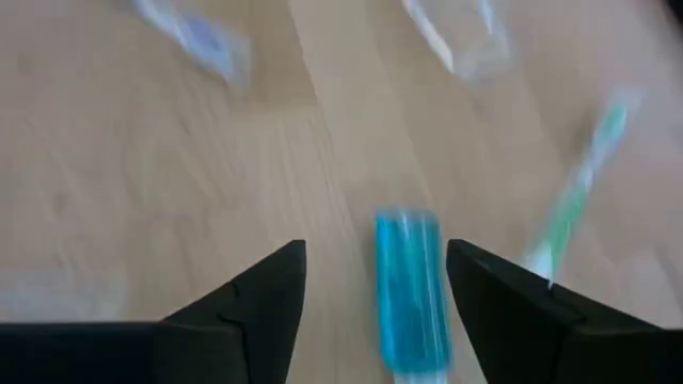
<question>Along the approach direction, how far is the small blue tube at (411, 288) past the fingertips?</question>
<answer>35 millimeters</answer>
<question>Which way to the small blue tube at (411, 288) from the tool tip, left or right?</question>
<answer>Right</answer>
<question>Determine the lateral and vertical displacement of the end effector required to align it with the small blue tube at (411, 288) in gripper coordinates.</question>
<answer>Right: 20 millimeters, then down: 39 millimeters</answer>
